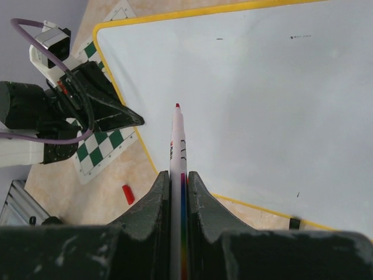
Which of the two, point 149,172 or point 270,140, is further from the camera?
point 149,172

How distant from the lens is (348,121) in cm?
22.2

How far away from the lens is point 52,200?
2.160 feet

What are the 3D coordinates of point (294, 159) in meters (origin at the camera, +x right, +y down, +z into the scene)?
(0.120, 0.022, 0.280)

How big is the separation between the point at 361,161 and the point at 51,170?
69.1cm

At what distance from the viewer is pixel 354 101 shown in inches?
8.18

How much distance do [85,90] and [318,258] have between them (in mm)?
378

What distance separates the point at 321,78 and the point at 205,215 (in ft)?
0.600

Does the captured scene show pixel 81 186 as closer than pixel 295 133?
No

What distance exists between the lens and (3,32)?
61.1cm

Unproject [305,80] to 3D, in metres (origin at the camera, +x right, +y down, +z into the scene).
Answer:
(0.103, -0.051, 0.217)

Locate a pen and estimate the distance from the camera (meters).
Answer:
[177,140], 0.161 meters

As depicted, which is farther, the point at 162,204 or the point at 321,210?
the point at 321,210

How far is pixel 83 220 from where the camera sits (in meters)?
0.590

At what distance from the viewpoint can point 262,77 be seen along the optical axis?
0.777ft

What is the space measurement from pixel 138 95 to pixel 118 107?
0.137ft

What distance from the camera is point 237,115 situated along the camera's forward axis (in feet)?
0.925

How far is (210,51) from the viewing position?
248mm
